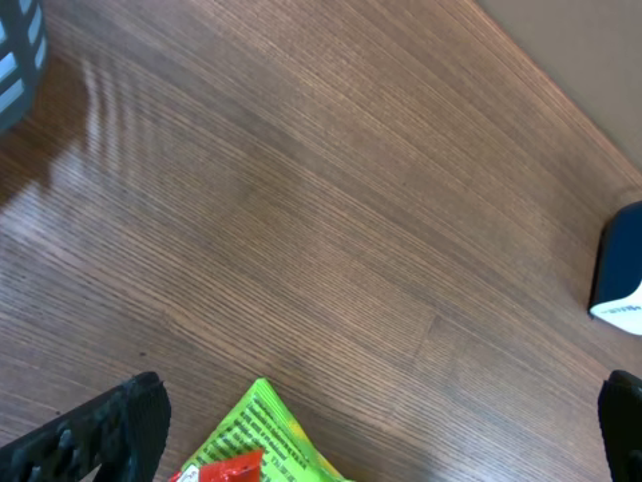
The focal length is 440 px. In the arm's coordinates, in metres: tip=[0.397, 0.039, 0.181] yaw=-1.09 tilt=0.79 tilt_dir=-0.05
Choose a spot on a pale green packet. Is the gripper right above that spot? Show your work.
Pale green packet: pixel (258, 426)
Going straight down, the gripper lands at: (237, 353)
Offset right in the image ≈ 0.008 m
Offset up in the image ≈ -0.037 m
Image right, in the arm's axes = (cos(yaw), sin(yaw)) = (cos(-1.09), sin(-1.09)) = (0.462, -0.887)
Image up, in the arm's axes = (-sin(yaw), cos(yaw)) = (0.887, 0.462)
Move = offset right × image right + offset up × image up = 0.008 × (0.462, -0.887) + (-0.037) × (0.887, 0.462) = (-0.029, -0.024) m
New position = tip + move = (0.397, 0.039) + (-0.029, -0.024) = (0.368, 0.015) m
Length of the move = √((-0.029)² + (-0.024)²) = 0.038 m
Lined up (within 0.02 m)? 0.038 ≥ 0.02, so no
